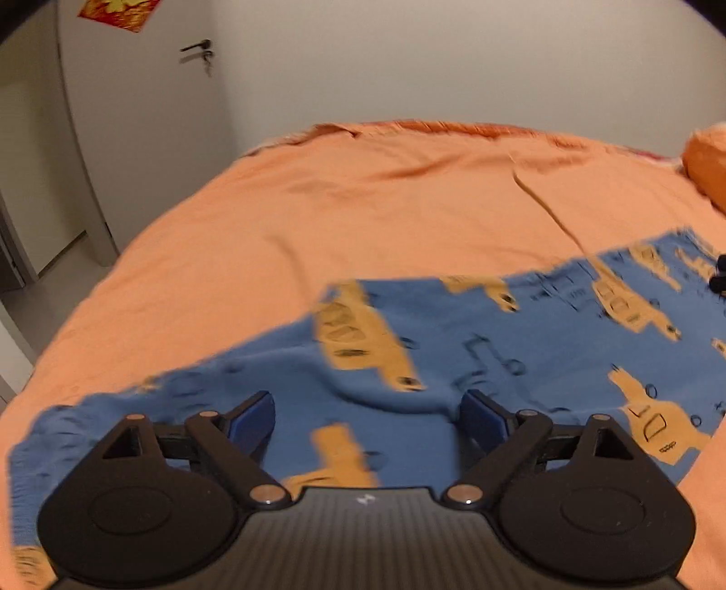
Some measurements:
Input: From where this photo was taken, how far away is pixel x=329, y=107?
Output: 143.2 centimetres
Input: closest to cam between pixel x=212, y=79 and pixel x=320, y=348?
Output: Pixel x=320, y=348
Input: how far is it pixel x=320, y=348 to pixel x=552, y=346
Output: 13.6 centimetres
Input: In this picture, how far from the camera is pixel x=212, y=133?
Output: 137.5 centimetres
Input: Seen from the camera, which is farther off, pixel x=626, y=287 or pixel x=552, y=346?
Output: Pixel x=626, y=287
